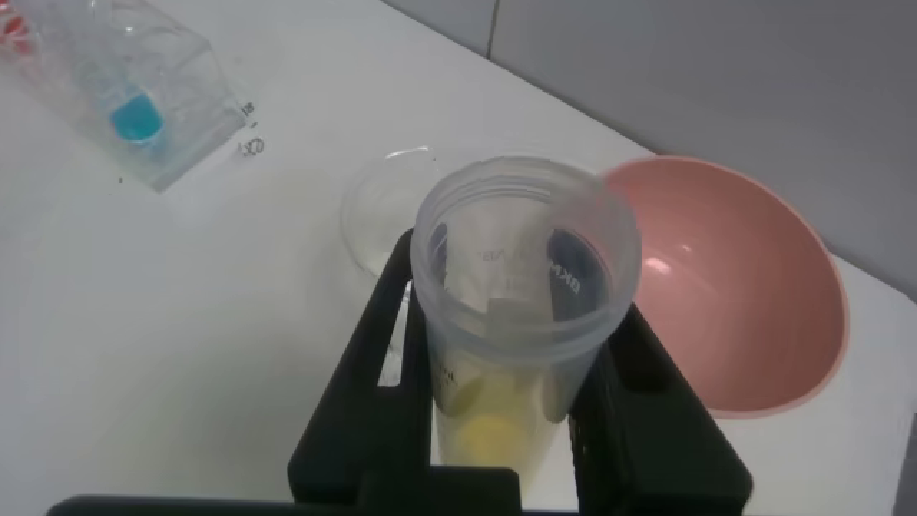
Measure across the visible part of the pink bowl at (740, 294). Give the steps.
True size ≈ 14.8 cm
Opposite edges: (653, 157), (810, 397)
Size in pixels = √((810 - 653)² + (397 - 157)²) = 287 px
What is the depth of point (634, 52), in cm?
32.2
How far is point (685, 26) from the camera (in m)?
0.29
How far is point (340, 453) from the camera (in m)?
0.07
